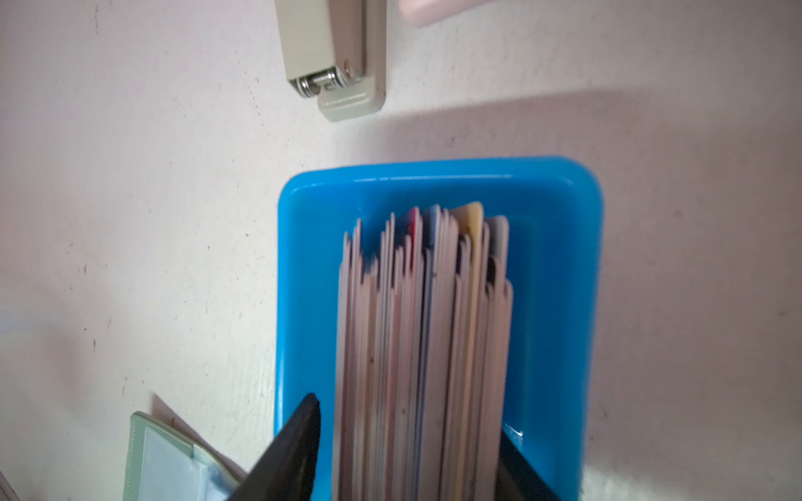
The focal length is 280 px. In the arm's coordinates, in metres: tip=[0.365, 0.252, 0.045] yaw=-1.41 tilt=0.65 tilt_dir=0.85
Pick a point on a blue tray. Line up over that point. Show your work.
Blue tray: at (315, 211)
Where the gripper would land: (381, 410)
Error right in the image ≈ -0.025 m
Error up in the image ≈ 0.064 m
Image right, in the arm's axes = (cos(yaw), sin(yaw)) = (cos(-1.41), sin(-1.41)) = (0.160, -0.987)
Image up, in the arm's axes = (-sin(yaw), cos(yaw)) = (0.987, 0.160)
Move = error right × image right + error up × image up = -0.025 × (0.160, -0.987) + 0.064 × (0.987, 0.160) = (0.059, 0.035) m
Goal = tip + move = (0.365, 0.252) + (0.059, 0.035) = (0.424, 0.287) m
Length of the move = √(0.059² + 0.035²) = 0.069 m
Lined up to begin with (within 0.02 m)? 0.069 ≥ 0.02, so no
